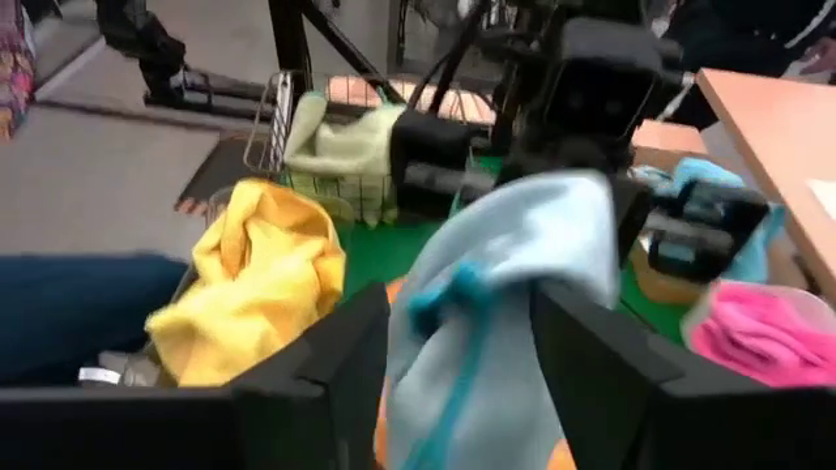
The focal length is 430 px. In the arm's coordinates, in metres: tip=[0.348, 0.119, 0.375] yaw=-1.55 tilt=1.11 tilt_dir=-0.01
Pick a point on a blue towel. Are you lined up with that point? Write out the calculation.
Blue towel: at (472, 415)
Where the gripper would land if lowered straight down: (449, 342)
Gap right in the picture: about 0.008 m
Gap up in the picture: about -0.015 m
Picture right, in the arm's axes = (cos(yaw), sin(yaw)) = (cos(-1.55), sin(-1.55)) = (0.021, -1.000)
Picture up, in the arm's axes = (-sin(yaw), cos(yaw)) = (1.000, 0.021)
Move = gap right * picture right + gap up * picture up = 0.008 * (0.021, -1.000) + (-0.015) * (1.000, 0.021) = (-0.015, -0.008) m
Goal = tip + move = (0.348, 0.119) + (-0.015, -0.008) = (0.333, 0.111) m
Distance to move = sqrt((-0.015)^2 + (-0.008)^2) = 0.017 m
Lined up (within 0.02 m)? 0.017 < 0.02, so yes
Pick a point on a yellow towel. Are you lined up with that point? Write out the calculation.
Yellow towel: at (268, 255)
Where the gripper would land if lowered straight down: (449, 342)
Gap right in the picture: about -0.146 m
Gap up in the picture: about 0.212 m
Picture right, in the arm's axes = (cos(yaw), sin(yaw)) = (cos(-1.55), sin(-1.55)) = (0.021, -1.000)
Picture up, in the arm's axes = (-sin(yaw), cos(yaw)) = (1.000, 0.021)
Move = gap right * picture right + gap up * picture up = -0.146 * (0.021, -1.000) + 0.212 * (1.000, 0.021) = (0.209, 0.150) m
Goal = tip + move = (0.348, 0.119) + (0.209, 0.150) = (0.557, 0.269) m
Distance to move = sqrt(0.209^2 + 0.150^2) = 0.257 m
Lined up (within 0.02 m)? 0.257 >= 0.02, so no
